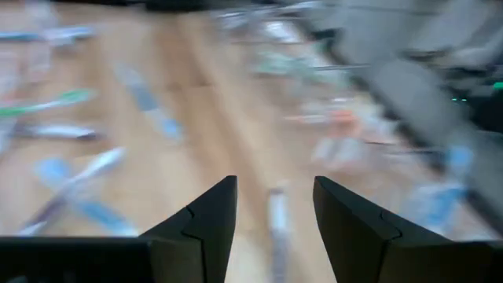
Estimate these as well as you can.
the green toothbrush at x=72, y=97 left/right from fingers	left by 26.5 cm
range to the green toothbrush at x=72, y=97	36.2 cm
